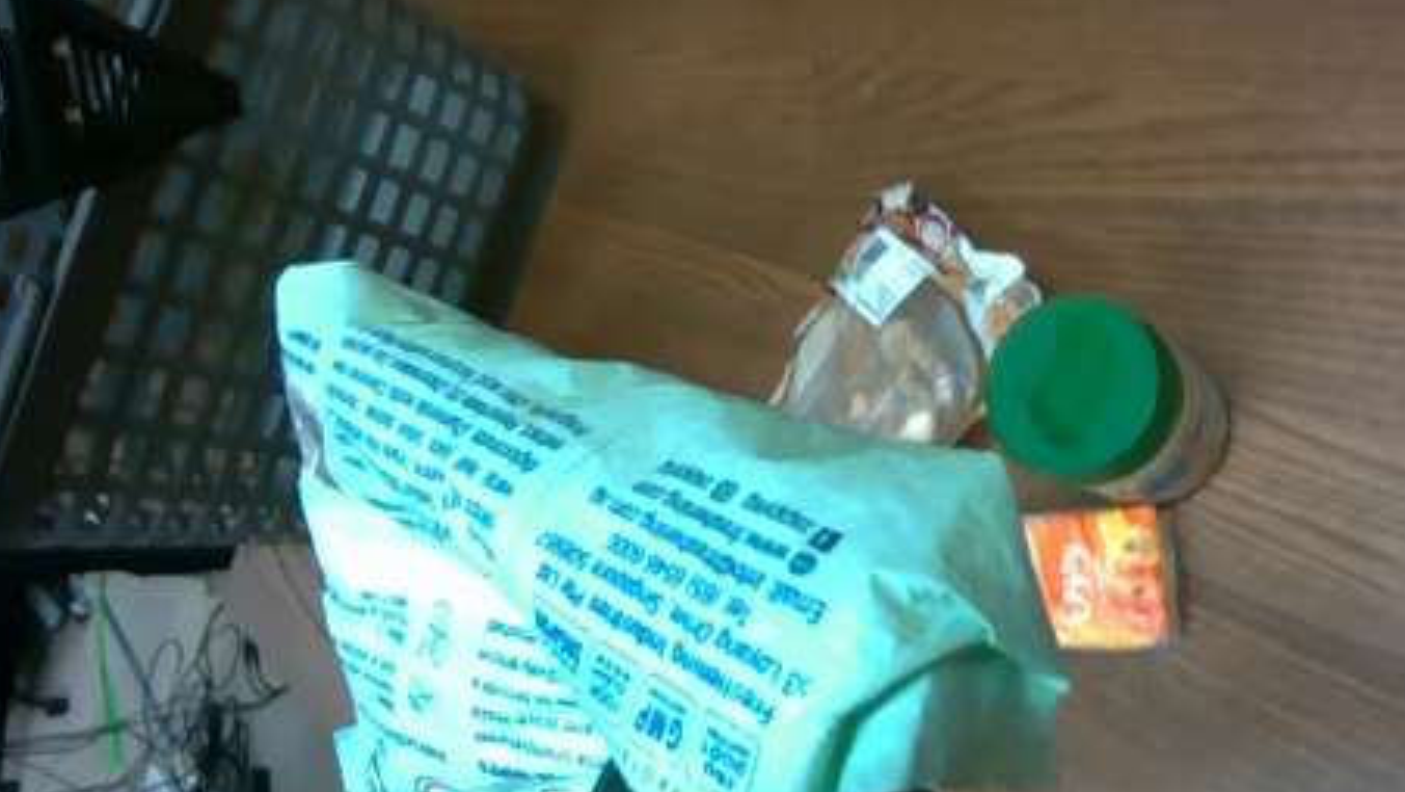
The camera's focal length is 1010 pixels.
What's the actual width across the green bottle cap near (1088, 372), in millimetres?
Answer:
66 millimetres.
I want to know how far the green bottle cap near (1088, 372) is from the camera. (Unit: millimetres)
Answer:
354 millimetres.
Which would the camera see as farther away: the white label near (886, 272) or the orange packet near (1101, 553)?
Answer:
The white label.
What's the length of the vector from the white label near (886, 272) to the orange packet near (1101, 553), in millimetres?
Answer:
168 millimetres.
